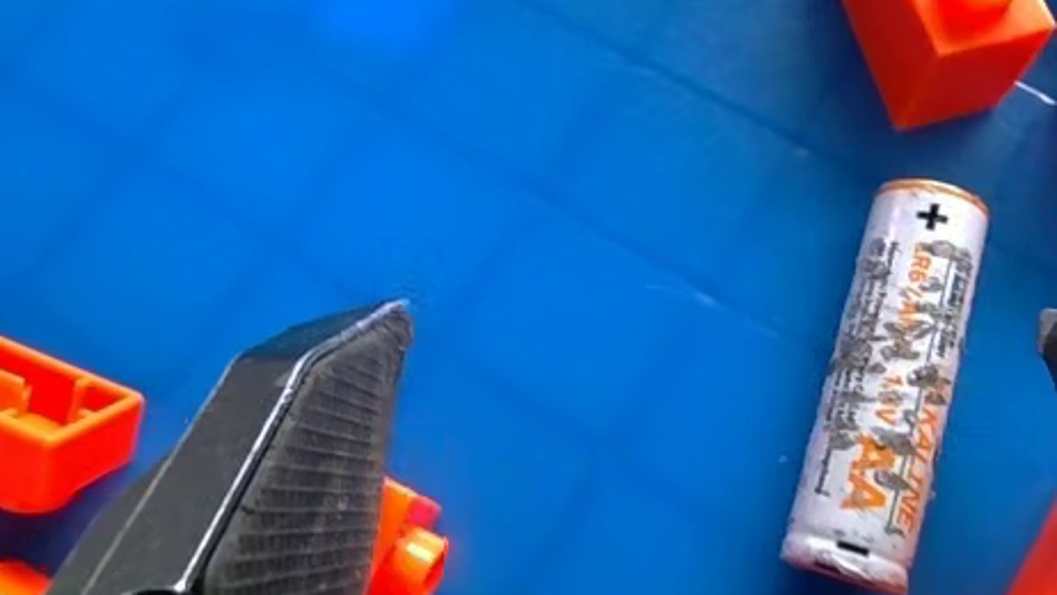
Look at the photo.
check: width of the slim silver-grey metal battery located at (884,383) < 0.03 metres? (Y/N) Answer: Y
